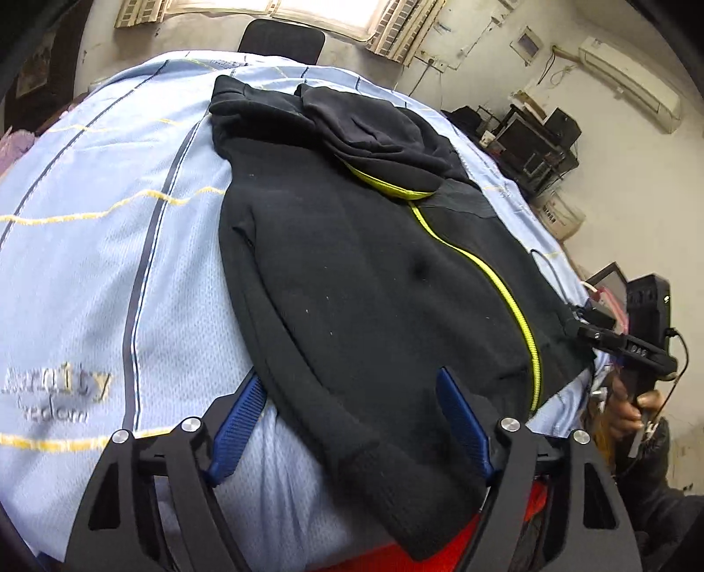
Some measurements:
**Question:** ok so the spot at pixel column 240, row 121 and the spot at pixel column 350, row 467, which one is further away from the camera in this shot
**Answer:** The spot at pixel column 240, row 121

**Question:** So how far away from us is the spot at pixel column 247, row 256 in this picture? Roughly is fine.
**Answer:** ~14 cm

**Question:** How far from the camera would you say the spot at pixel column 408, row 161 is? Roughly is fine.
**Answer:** ~24 cm

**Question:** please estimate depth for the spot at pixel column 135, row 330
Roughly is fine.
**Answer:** ~10 cm

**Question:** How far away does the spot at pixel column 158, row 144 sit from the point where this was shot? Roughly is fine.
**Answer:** ~18 cm

